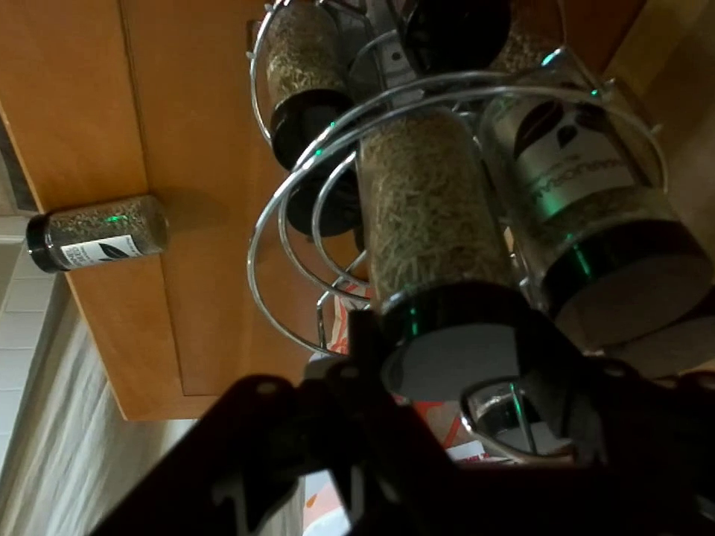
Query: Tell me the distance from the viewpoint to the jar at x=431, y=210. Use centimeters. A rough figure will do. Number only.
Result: 16
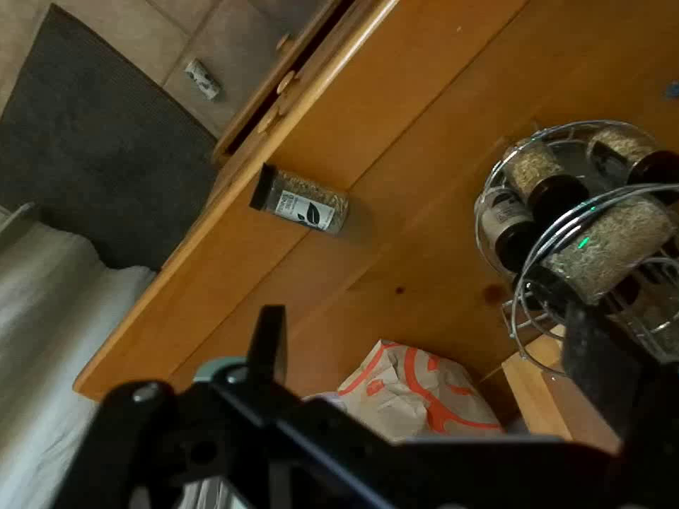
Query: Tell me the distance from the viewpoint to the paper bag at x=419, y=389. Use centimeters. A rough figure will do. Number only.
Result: 57
